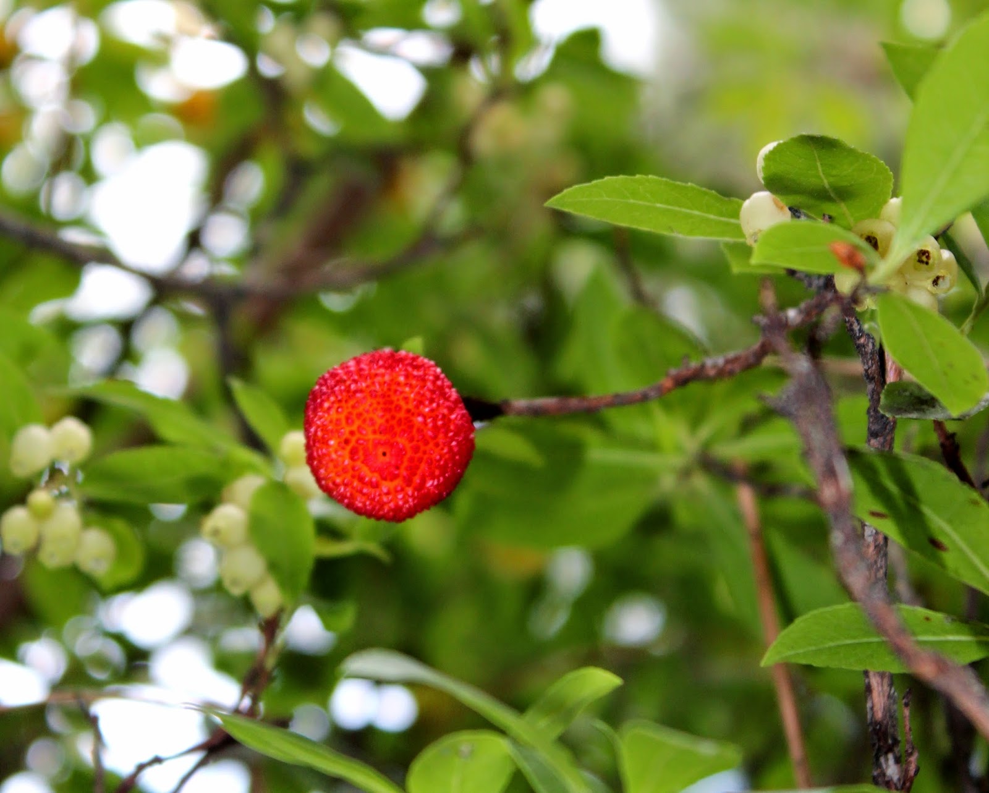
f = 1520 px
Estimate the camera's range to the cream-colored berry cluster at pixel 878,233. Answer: 18.4 cm
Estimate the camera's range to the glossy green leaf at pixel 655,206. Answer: 18.4 cm
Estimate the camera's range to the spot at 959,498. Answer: 18.5 cm
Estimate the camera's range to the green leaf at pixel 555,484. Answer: 27.2 cm
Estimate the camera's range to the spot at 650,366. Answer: 27.1 cm
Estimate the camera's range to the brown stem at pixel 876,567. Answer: 17.2 cm
